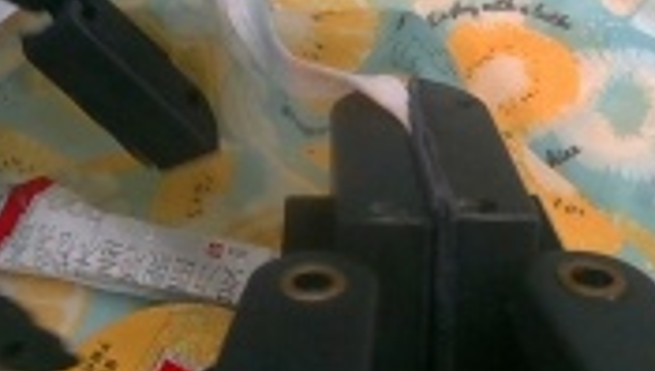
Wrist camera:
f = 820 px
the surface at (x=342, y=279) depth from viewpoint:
3 inches
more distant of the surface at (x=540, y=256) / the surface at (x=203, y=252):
the surface at (x=203, y=252)
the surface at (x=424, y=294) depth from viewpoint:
3 inches
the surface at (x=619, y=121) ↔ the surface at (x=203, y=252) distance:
5 inches
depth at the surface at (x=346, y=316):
3 inches
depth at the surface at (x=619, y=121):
9 inches
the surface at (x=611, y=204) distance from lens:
9 inches
